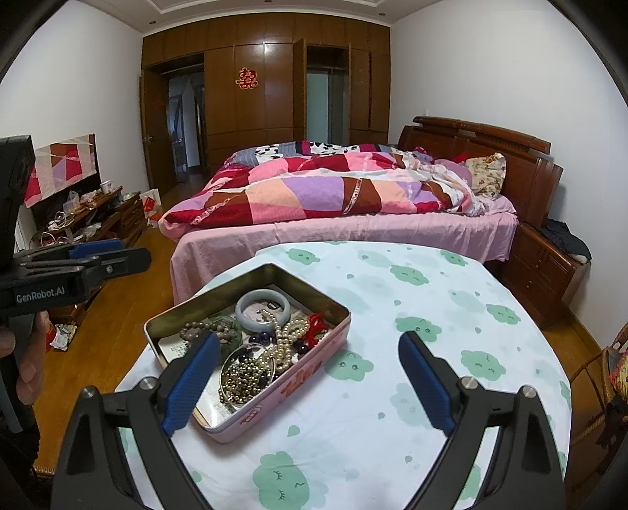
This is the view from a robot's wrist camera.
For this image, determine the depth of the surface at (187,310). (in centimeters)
26.6
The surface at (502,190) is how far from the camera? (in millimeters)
1221
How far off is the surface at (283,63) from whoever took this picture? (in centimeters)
234.2
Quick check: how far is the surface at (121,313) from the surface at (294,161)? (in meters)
1.367
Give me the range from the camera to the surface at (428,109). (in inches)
83.5
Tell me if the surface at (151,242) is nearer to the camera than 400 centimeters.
Yes
